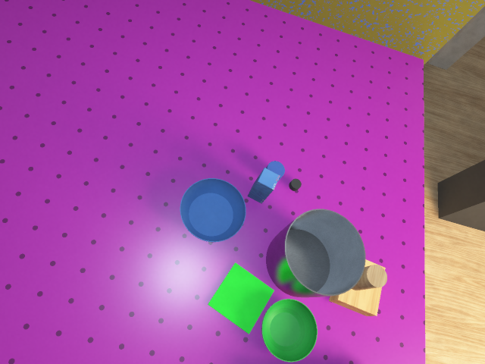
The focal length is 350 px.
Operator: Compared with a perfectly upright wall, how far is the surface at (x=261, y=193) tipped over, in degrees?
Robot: 0
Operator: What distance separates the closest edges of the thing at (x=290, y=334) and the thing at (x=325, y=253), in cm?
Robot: 0.7
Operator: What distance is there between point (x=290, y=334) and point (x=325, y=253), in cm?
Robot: 14.9
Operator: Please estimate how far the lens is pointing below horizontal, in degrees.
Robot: 66
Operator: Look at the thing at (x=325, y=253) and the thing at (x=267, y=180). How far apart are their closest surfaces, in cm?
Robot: 5.8
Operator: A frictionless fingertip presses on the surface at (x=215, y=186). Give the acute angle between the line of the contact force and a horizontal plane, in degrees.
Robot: 30
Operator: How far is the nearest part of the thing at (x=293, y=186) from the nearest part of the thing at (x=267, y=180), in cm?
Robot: 4.3
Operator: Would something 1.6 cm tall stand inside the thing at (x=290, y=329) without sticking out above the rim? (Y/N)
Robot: Y
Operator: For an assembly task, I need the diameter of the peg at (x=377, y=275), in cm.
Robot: 3.3
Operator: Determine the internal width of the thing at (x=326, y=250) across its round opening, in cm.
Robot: 12.1
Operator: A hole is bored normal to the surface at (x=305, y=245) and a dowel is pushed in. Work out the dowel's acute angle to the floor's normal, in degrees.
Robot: 0
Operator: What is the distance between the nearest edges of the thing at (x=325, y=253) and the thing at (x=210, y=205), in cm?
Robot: 5.7
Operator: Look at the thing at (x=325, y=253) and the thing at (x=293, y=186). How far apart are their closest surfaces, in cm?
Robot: 7.0
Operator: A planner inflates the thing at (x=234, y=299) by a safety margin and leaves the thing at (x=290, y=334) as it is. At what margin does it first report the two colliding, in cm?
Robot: 1.1
